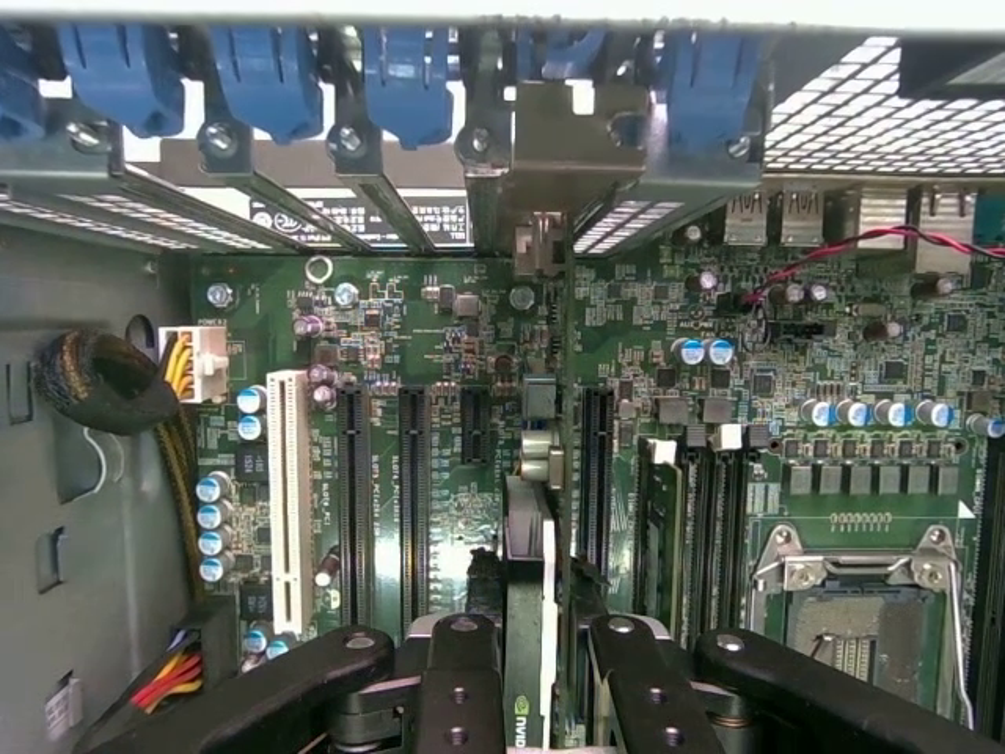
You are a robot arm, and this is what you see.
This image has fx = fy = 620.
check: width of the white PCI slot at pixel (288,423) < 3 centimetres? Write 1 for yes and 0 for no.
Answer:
1
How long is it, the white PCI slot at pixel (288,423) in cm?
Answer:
8.6 centimetres
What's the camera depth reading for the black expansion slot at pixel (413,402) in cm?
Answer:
20.9 centimetres
